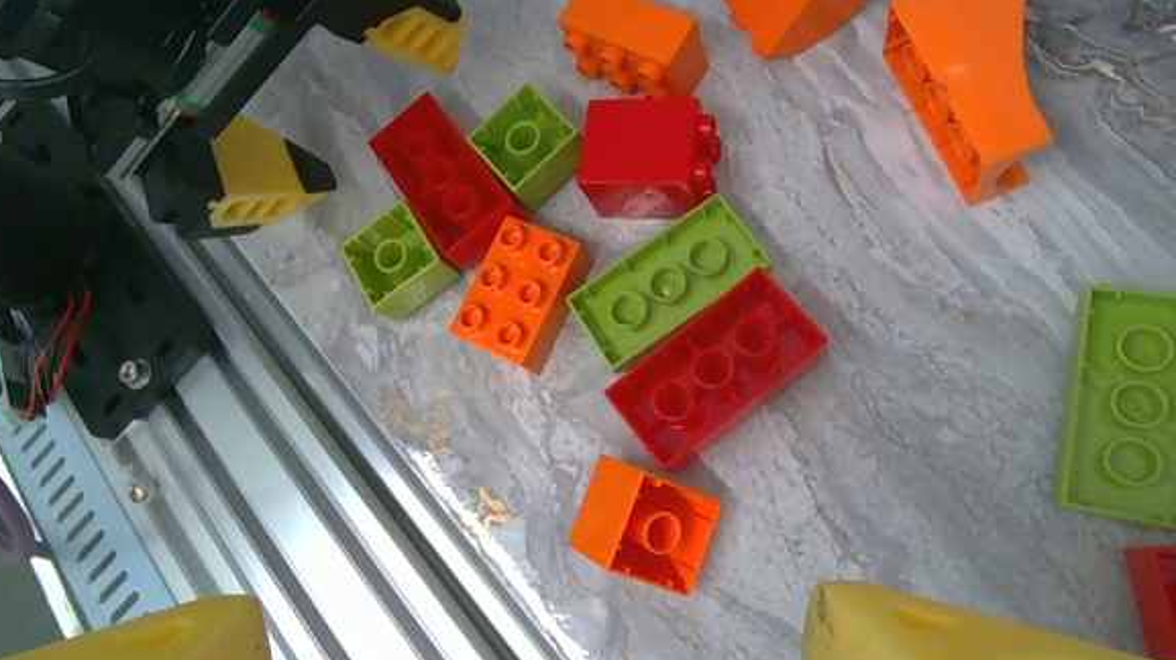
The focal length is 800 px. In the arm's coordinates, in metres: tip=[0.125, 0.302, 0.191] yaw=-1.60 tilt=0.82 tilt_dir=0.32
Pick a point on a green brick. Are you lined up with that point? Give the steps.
Green brick: pixel (643, 298)
Going straight down, the gripper lands at: (727, 598)
Error right in the picture ≈ -0.018 m
Error up in the picture ≈ 0.099 m
Picture right, in the arm's axes = (cos(yaw), sin(yaw)) = (cos(-1.60), sin(-1.60)) = (-0.029, -1.000)
Picture up, in the arm's axes = (-sin(yaw), cos(yaw)) = (1.000, -0.029)
Move = error right × picture right + error up × picture up = -0.018 × (-0.029, -1.000) + 0.099 × (1.000, -0.029) = (0.100, 0.015) m
Goal = tip + move = (0.125, 0.302) + (0.100, 0.015) = (0.225, 0.317) m
Length of the move = √(0.100² + 0.015²) = 0.101 m
Lined up (within 0.02 m)? 0.101 ≥ 0.02, so no
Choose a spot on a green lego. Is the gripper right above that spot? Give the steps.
Green lego: pixel (526, 141)
Going straight down, the gripper lands at: (727, 598)
Error right in the picture ≈ -0.057 m
Error up in the picture ≈ 0.163 m
Picture right, in the arm's axes = (cos(yaw), sin(yaw)) = (cos(-1.60), sin(-1.60)) = (-0.029, -1.000)
Picture up, in the arm's axes = (-sin(yaw), cos(yaw)) = (1.000, -0.029)
Move = error right × picture right + error up × picture up = -0.057 × (-0.029, -1.000) + 0.163 × (1.000, -0.029) = (0.165, 0.052) m
Goal = tip + move = (0.125, 0.302) + (0.165, 0.052) = (0.290, 0.354) m
Length of the move = √(0.165² + 0.052²) = 0.173 m
Lined up (within 0.02 m)? 0.173 ≥ 0.02, so no
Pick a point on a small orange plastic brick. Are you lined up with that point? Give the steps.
Small orange plastic brick: pixel (956, 58)
Going straight down, the gripper lands at: (727, 598)
Error right in the picture ≈ 0.086 m
Error up in the picture ≈ 0.152 m
Picture right, in the arm's axes = (cos(yaw), sin(yaw)) = (cos(-1.60), sin(-1.60)) = (-0.029, -1.000)
Picture up, in the arm's axes = (-sin(yaw), cos(yaw)) = (1.000, -0.029)
Move = error right × picture right + error up × picture up = 0.086 × (-0.029, -1.000) + 0.152 × (1.000, -0.029) = (0.150, -0.090) m
Goal = tip + move = (0.125, 0.302) + (0.150, -0.090) = (0.275, 0.212) m
Length of the move = √(0.150² + (-0.090)²) = 0.175 m
Lined up (within 0.02 m)? 0.175 ≥ 0.02, so no
